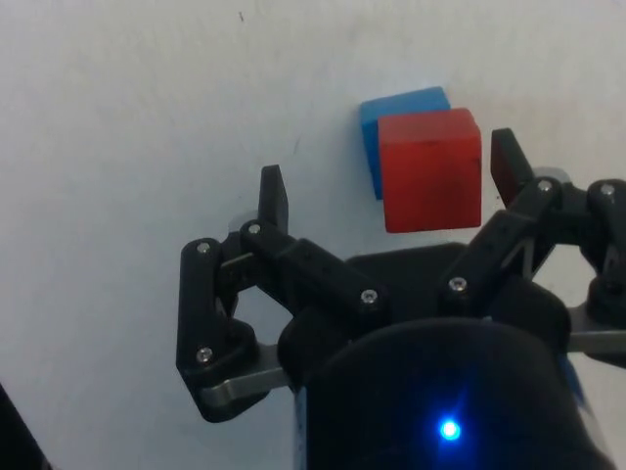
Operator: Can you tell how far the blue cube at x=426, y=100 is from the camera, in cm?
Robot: Somewhere near 34.5 centimeters.
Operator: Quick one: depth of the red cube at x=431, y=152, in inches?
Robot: Looks like 11.0 inches.
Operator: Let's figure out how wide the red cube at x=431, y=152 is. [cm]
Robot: My estimate is 4.6 centimeters.
